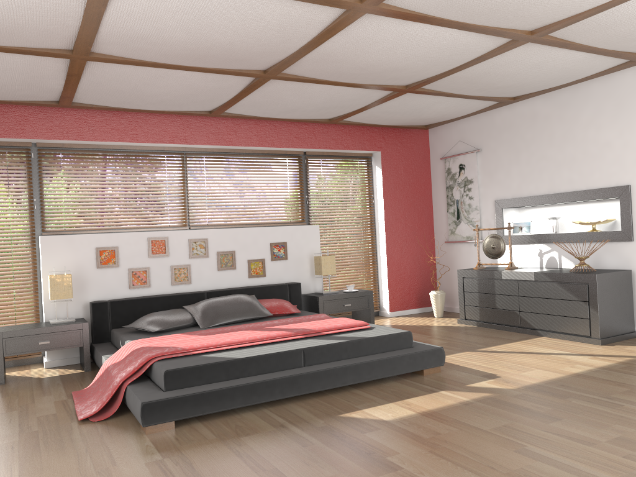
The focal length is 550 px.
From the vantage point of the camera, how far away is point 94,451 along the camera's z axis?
2.85 metres

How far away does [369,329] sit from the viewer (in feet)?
14.1

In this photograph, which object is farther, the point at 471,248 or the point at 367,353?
the point at 471,248

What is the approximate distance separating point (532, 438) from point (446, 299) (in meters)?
4.54

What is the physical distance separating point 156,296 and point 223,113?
196 cm

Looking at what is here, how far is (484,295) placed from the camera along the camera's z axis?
585 centimetres

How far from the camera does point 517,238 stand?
20.0ft

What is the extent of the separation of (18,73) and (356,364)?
3.17m

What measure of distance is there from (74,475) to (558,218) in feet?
16.7

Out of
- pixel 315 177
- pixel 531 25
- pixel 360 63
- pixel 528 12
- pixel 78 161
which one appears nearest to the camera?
pixel 528 12

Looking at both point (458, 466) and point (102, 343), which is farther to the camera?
point (102, 343)

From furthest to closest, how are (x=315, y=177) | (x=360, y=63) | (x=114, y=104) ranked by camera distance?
(x=315, y=177) → (x=114, y=104) → (x=360, y=63)

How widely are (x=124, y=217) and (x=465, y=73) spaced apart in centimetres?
357

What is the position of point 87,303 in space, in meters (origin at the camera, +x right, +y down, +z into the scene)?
(-2.16, 0.61, 5.18)

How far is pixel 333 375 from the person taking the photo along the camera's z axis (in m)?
3.62

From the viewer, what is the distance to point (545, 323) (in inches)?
204

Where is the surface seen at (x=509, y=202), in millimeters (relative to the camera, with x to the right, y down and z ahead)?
(2151, -408, 6183)

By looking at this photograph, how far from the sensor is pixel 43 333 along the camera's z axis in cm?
461

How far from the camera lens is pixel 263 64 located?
4173mm

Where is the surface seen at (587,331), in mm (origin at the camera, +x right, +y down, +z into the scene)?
(2351, 811, 4809)

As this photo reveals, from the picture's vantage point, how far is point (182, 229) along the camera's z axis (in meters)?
5.90

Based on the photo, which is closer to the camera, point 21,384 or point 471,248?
point 21,384

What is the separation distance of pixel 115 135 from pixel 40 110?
68 centimetres
